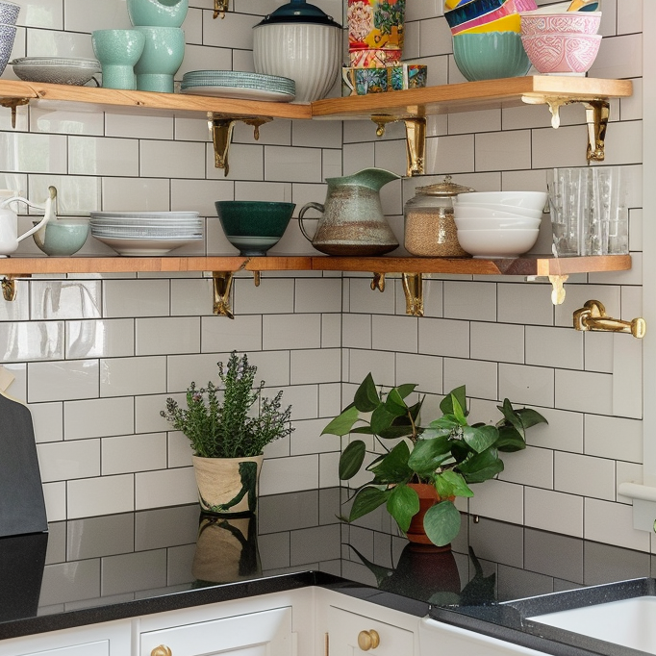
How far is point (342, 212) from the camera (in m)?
2.791
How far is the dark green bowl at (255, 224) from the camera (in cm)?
277.9
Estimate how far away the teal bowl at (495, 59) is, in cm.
249.0
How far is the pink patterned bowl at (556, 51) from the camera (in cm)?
232.6
